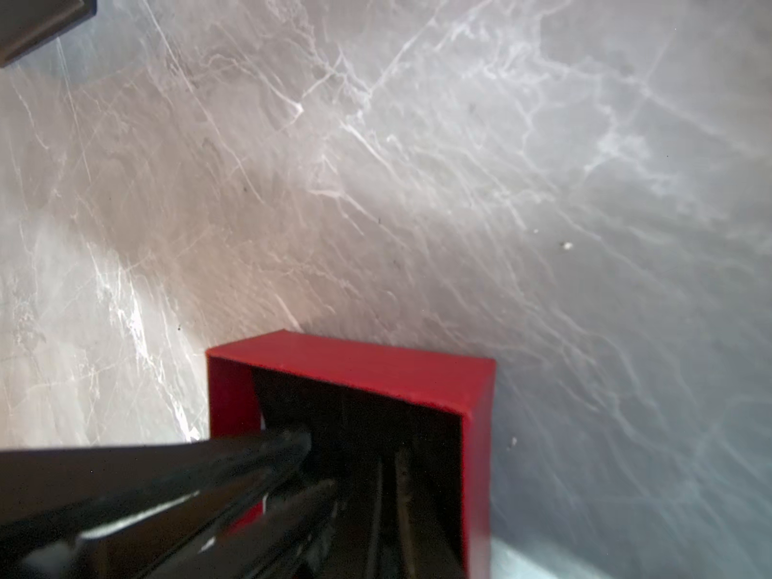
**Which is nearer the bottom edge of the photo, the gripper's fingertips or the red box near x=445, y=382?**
the gripper's fingertips

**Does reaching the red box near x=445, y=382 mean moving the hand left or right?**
right

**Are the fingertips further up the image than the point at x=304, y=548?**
yes

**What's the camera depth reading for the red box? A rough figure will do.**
approx. 0.08m

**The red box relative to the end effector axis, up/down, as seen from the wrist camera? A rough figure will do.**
up by 0.03m

